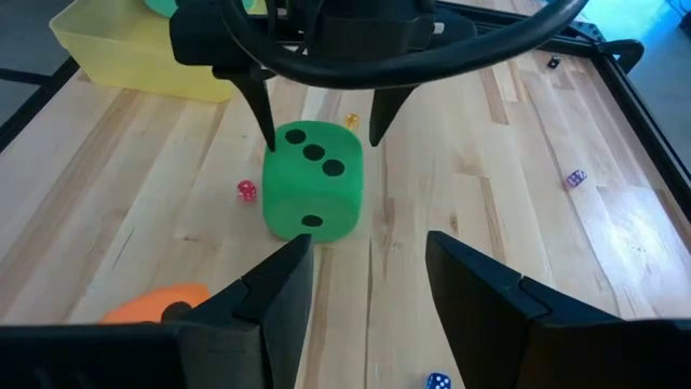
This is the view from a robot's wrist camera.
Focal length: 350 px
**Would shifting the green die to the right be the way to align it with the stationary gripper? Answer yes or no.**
Yes

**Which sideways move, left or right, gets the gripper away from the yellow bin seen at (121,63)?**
right

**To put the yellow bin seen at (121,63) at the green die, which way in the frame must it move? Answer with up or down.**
down

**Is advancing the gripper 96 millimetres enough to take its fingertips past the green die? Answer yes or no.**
No

